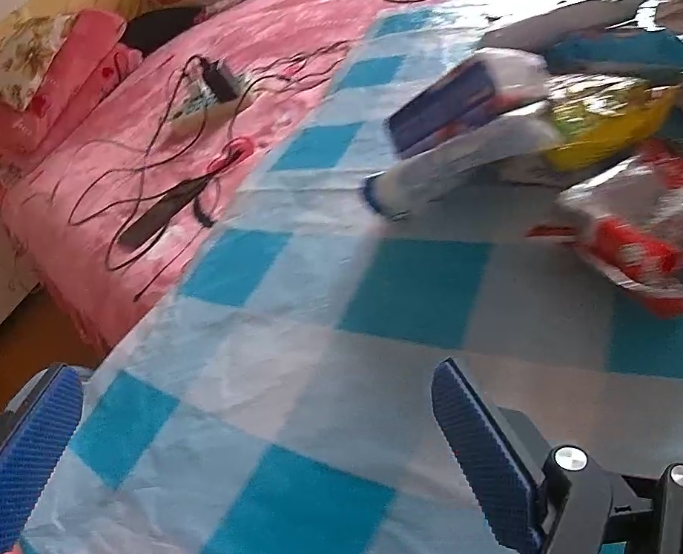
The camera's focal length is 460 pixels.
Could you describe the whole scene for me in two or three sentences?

An open gripper with blue textured pads hovers over a table covered with a blue and white checkered cloth. A pile of packages and shiny wrappers sits toward the upper right, including a white tube and a yellow packet. To the left is a pink fabric-covered surface with a power strip and tangled dark cables.

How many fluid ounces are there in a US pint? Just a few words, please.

16 fluid ounces

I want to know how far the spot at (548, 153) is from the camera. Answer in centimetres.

Approximately 17.6 centimeters

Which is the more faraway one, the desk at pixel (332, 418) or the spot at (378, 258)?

The spot at (378, 258)

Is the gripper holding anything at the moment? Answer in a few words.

No, it's empty.

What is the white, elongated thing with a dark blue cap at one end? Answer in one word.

Tube

